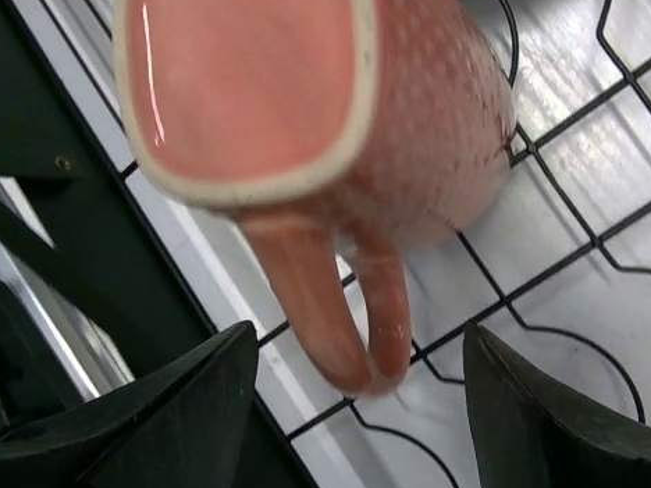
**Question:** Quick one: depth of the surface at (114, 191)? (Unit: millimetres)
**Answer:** Around 226 millimetres.

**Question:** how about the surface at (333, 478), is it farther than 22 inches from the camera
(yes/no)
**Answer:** No

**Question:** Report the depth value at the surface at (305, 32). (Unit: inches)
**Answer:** I'd estimate 3.5 inches.

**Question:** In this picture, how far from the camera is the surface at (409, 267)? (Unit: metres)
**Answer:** I'd estimate 0.218 metres.

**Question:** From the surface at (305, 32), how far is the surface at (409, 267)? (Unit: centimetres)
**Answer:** 14.1 centimetres

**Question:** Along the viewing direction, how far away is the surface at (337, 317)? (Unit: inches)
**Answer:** About 4.5 inches.

